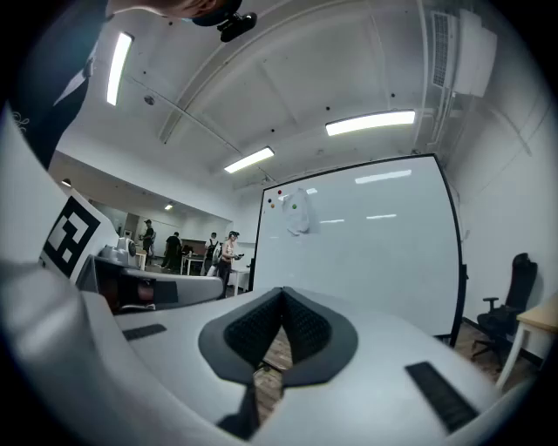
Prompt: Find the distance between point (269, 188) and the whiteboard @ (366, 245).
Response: Roughly 0.81 m in a straight line.

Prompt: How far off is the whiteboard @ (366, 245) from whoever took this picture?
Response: It's about 0.57 m away.

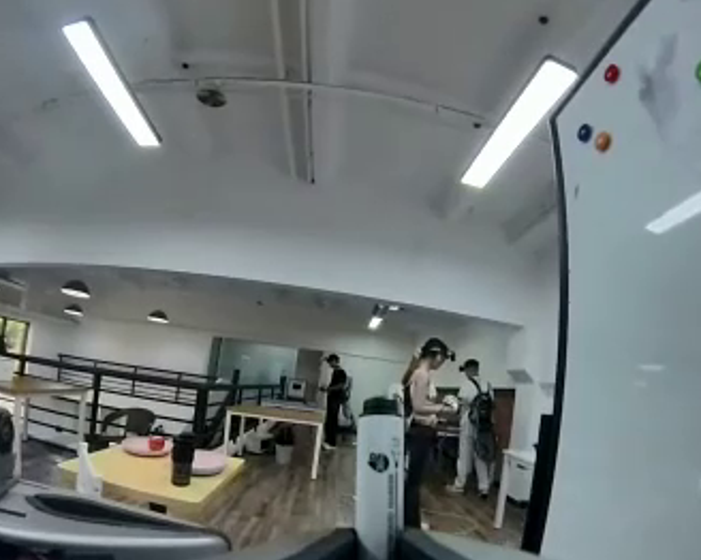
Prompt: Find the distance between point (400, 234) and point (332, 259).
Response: Roughly 0.79 m in a straight line.

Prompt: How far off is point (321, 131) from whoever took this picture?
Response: It's about 3.05 m away.

